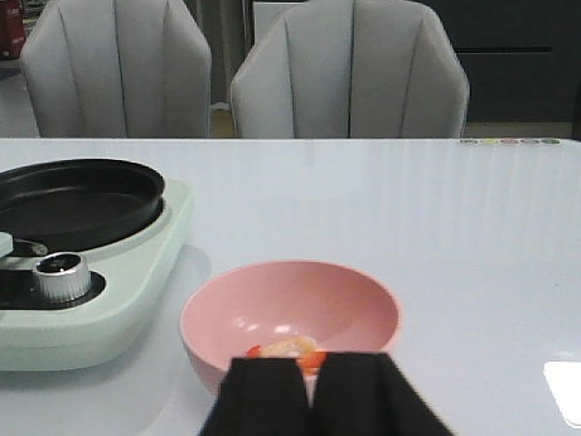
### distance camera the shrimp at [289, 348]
15.5 in

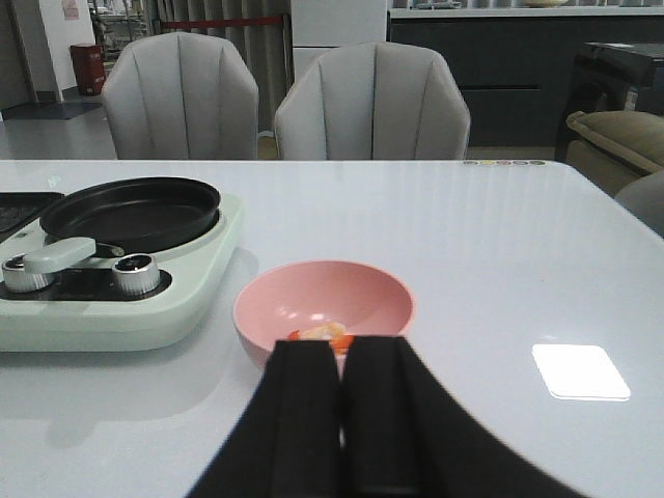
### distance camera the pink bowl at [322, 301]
16.7 in

